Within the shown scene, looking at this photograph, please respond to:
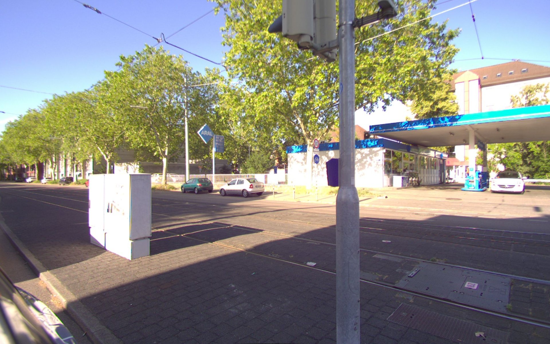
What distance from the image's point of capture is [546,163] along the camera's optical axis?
36154 mm

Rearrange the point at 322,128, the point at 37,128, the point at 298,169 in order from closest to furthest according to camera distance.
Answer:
the point at 322,128, the point at 298,169, the point at 37,128

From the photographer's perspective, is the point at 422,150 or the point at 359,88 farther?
the point at 422,150

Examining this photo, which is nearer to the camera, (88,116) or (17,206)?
(17,206)

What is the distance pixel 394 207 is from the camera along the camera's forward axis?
47.0 feet

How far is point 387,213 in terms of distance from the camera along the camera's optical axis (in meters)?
11.1

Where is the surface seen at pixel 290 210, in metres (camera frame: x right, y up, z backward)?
(0.75, -1.51, -11.21)

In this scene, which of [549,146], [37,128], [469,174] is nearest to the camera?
[549,146]

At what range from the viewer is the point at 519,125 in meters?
20.2

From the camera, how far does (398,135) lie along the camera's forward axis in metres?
24.4

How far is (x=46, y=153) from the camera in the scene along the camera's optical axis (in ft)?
200

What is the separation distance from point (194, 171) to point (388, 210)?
44.5 meters

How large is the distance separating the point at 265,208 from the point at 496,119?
16.1 m

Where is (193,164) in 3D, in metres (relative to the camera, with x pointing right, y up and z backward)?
(-16.34, 1.25, -60.13)

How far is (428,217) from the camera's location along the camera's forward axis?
9.61 metres

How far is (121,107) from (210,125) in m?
9.04

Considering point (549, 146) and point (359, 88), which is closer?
point (359, 88)

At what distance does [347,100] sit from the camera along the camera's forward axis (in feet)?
6.40

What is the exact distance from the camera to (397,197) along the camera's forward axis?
58.6 ft

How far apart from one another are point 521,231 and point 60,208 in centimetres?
1655

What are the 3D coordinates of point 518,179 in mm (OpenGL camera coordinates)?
(16025, -537, -18461)

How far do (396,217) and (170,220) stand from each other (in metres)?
7.34

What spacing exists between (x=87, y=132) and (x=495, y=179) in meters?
47.5
